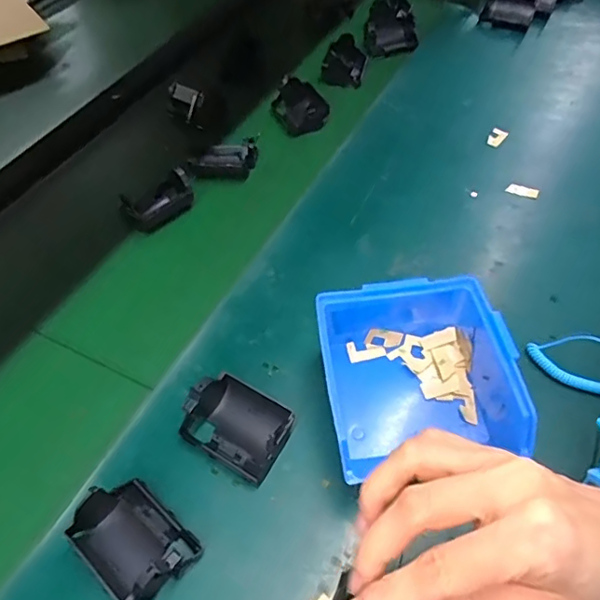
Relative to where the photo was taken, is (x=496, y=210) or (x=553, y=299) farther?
(x=496, y=210)

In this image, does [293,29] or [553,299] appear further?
[293,29]

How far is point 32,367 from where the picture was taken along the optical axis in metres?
0.451

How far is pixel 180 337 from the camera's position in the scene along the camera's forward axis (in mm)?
453

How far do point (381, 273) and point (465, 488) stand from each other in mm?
285

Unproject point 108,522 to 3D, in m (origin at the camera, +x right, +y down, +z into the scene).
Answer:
(-0.123, 0.143, 0.341)

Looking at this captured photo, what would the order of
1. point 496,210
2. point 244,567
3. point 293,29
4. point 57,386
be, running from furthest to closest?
point 293,29 > point 496,210 > point 57,386 > point 244,567

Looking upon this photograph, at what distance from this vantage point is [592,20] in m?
0.778

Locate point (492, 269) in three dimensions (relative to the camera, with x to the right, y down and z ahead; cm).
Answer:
(17.8, -2.8, 48.9)

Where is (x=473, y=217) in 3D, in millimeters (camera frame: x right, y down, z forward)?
(173, -82, 527)

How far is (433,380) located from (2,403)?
0.347 metres

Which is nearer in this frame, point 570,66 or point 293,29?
point 570,66

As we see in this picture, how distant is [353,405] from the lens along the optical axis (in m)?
0.402

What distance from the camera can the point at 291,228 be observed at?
0.522m

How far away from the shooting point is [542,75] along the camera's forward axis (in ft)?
2.250

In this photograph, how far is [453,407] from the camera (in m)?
0.396

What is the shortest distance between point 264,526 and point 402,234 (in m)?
0.297

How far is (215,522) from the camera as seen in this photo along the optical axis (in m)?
0.359

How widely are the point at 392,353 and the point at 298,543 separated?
0.160 meters

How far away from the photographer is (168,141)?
642 millimetres

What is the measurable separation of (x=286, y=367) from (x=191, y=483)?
0.372ft

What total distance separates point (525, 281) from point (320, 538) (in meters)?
0.287

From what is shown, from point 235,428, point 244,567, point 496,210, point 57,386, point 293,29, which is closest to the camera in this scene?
point 244,567
